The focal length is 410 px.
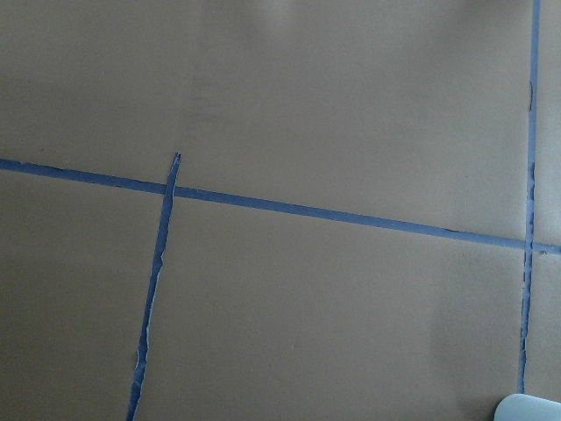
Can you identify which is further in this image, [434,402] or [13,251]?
[434,402]

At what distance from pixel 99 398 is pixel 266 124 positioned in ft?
0.993

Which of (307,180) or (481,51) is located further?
(481,51)

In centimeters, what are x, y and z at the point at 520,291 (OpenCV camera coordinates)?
(26.9, 8.9, 45.8)

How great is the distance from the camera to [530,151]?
480 mm

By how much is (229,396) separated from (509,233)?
352 mm

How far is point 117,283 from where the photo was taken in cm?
37.8

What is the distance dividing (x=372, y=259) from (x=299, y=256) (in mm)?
80

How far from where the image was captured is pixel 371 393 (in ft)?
1.356

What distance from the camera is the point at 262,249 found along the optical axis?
1.336 feet

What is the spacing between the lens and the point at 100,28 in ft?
1.310

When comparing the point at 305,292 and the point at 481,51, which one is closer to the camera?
the point at 305,292

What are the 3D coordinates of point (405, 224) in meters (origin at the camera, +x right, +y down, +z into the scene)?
(0.134, 0.013, 0.440)

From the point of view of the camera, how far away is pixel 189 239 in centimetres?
39.5

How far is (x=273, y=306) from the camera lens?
15.88 inches

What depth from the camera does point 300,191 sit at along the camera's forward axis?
421 mm

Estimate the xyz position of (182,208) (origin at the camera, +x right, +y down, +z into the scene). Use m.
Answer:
(-0.095, -0.004, 0.396)

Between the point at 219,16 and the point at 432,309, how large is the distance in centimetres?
38.1

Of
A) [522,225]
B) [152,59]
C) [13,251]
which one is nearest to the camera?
[13,251]

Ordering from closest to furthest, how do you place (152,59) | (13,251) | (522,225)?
(13,251) → (152,59) → (522,225)

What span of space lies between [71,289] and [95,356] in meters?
0.064

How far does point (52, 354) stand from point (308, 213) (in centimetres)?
27.0

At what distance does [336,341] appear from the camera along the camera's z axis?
16.22 inches
